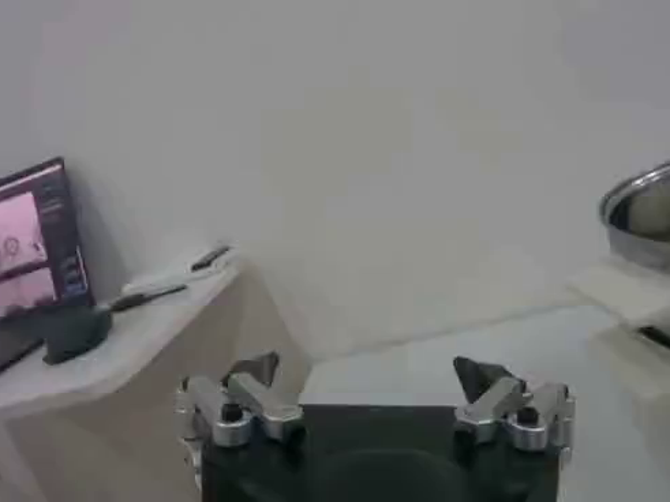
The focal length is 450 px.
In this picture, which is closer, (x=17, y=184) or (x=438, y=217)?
(x=438, y=217)

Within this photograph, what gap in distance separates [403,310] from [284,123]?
0.342m

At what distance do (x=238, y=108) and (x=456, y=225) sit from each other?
1.222 ft

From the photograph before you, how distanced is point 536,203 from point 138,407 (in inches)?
31.85

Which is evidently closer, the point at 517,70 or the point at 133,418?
the point at 517,70

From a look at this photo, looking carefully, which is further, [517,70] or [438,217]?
[438,217]

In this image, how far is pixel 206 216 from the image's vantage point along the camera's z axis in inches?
29.13

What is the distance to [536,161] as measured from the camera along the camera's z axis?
0.619 meters

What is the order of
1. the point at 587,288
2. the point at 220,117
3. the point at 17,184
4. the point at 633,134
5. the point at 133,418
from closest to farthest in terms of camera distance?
1. the point at 587,288
2. the point at 633,134
3. the point at 220,117
4. the point at 17,184
5. the point at 133,418

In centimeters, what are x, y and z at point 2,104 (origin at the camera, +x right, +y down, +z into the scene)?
(-55.6, -24.5, 76.0)

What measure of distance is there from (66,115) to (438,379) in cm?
71.5

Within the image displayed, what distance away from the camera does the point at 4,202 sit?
778 mm

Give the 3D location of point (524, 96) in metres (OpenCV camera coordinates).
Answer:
(0.257, -0.209, 0.600)

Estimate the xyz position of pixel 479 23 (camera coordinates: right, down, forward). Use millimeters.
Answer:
(191, -300, 587)

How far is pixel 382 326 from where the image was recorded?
0.731 meters

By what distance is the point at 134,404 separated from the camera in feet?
2.900

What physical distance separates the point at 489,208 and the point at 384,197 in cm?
15.4

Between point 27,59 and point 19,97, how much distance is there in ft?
0.211

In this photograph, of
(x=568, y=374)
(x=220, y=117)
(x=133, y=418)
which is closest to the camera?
(x=568, y=374)

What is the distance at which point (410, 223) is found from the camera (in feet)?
2.220

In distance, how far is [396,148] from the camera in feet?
2.140

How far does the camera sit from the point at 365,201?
2.238 feet

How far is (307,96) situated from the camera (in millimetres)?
658
